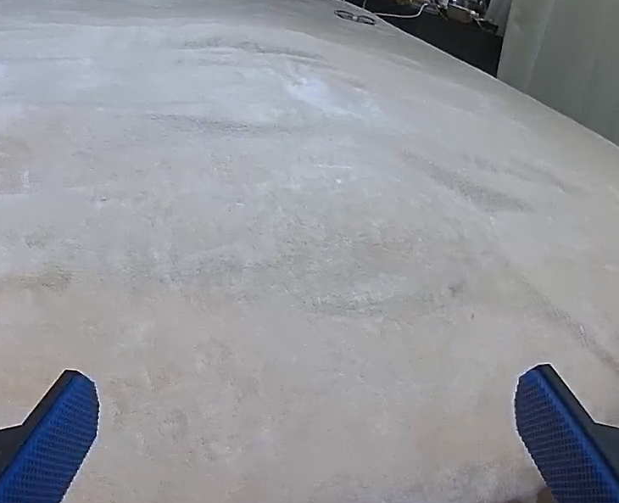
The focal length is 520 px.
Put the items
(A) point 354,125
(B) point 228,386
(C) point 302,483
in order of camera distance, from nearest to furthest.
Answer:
(C) point 302,483 < (B) point 228,386 < (A) point 354,125

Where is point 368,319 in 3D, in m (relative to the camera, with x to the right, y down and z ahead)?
(0.036, 0.041, 0.317)

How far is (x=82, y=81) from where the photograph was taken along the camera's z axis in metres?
0.50

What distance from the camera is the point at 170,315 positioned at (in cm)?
27.9

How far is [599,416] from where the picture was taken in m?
0.30

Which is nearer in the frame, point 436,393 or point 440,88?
point 436,393

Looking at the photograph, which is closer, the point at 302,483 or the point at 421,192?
the point at 302,483

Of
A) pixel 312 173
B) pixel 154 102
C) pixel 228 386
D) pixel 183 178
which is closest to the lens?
pixel 228 386

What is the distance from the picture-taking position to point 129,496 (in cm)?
19.0

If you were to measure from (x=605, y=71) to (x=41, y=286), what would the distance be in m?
1.88

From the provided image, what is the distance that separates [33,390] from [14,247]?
10.8 centimetres

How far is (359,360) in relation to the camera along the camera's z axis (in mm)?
289

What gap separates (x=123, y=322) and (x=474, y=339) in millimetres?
214

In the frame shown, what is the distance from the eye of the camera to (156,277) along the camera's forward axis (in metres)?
0.30

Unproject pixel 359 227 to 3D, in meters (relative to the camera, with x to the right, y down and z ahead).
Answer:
(0.036, -0.017, 0.376)

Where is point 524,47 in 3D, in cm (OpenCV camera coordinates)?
(92.2, -86.8, 199.2)

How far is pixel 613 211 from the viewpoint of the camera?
0.59 meters

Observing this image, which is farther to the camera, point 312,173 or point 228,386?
point 312,173

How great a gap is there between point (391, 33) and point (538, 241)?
124.2 centimetres

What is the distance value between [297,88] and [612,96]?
1.43 m

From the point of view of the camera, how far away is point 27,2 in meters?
0.89

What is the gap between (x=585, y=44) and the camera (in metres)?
1.65

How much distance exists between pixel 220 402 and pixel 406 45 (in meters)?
1.31
